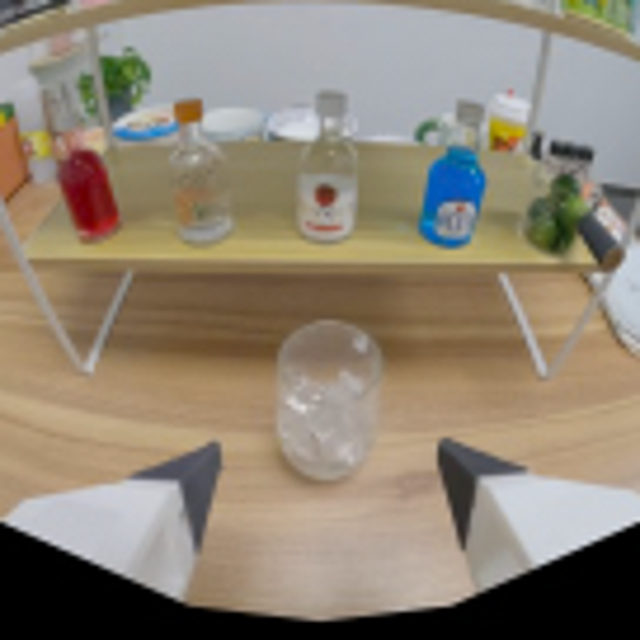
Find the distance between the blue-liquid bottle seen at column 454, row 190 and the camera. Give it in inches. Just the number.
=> 9.5
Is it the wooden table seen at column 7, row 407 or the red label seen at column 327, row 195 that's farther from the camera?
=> wooden table
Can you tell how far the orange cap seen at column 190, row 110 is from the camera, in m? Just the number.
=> 0.212
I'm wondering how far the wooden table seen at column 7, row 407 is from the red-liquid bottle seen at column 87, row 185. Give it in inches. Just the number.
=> 10.9
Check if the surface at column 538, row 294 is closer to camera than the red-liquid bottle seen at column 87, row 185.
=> No
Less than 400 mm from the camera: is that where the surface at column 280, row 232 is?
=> Yes
